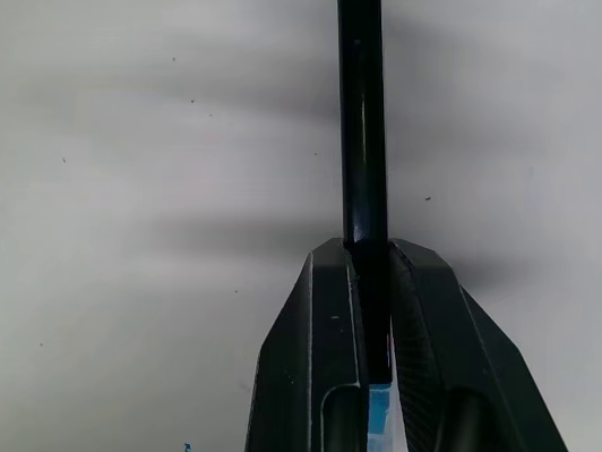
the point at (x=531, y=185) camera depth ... 13.5 cm
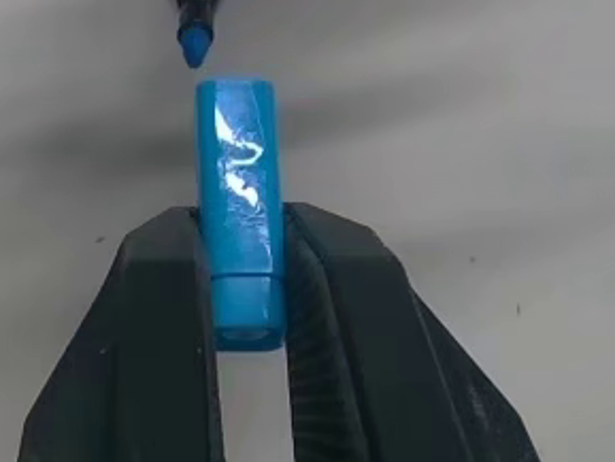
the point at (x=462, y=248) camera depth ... 19.1 cm
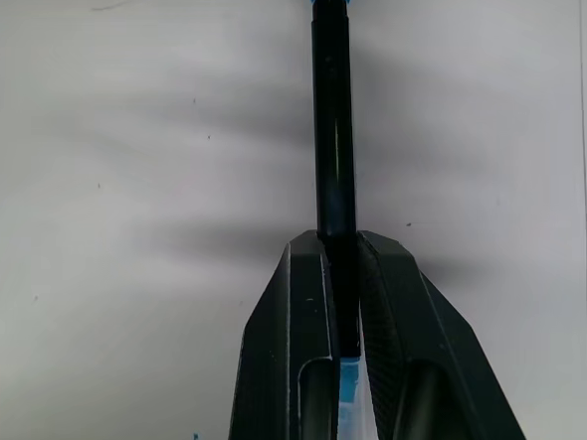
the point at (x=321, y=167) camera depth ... 9.7 cm
